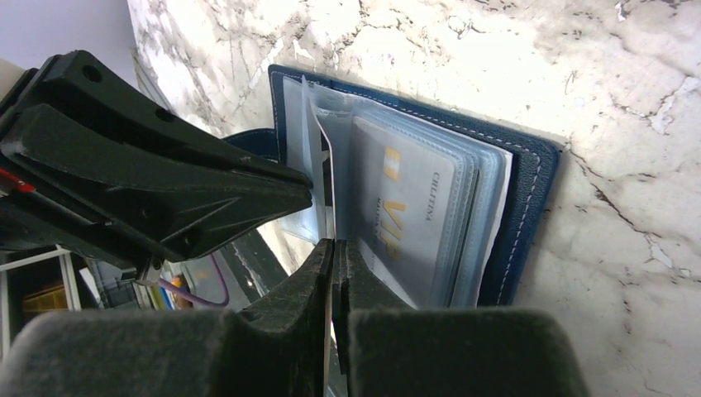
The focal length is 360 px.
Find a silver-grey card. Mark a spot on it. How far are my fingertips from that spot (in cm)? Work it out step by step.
Where the fingertips would meet: pixel (336, 245), depth ~ 14.9 cm
Silver-grey card: pixel (402, 169), depth ~ 13.2 cm
Ahead = object depth - fingertip depth = 13.2 - 14.9 = -1.7 cm
Right of the fingertips ~ 2.5 cm
Down from the fingertips ~ -3.0 cm
Distance = sqrt(ahead**2 + right**2 + down**2) = sqrt((-1.7)**2 + 2.5**2 + (-3.0)**2) = 4.3 cm
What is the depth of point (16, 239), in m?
0.174
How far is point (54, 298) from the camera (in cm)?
218.6
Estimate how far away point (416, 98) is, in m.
0.130
